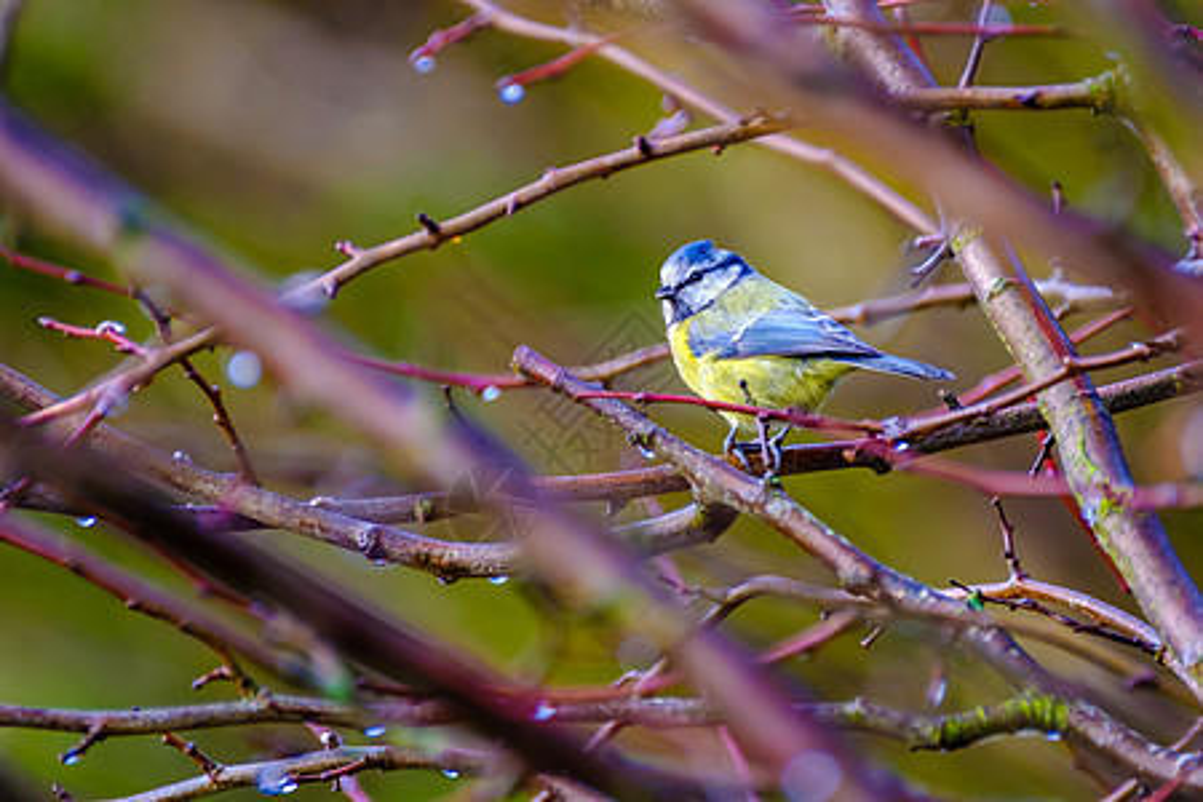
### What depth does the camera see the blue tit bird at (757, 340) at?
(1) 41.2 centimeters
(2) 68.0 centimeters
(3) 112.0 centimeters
2

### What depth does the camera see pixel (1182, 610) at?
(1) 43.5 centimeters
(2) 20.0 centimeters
1

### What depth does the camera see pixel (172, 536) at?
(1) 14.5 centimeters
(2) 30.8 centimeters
2

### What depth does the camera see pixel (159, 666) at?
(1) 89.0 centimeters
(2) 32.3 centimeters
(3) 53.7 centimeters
1

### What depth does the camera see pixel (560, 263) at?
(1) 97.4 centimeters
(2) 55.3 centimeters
1

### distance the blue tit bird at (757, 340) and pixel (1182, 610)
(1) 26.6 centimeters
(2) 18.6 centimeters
1

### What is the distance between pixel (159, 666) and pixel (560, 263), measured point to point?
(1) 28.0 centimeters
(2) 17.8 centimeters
1

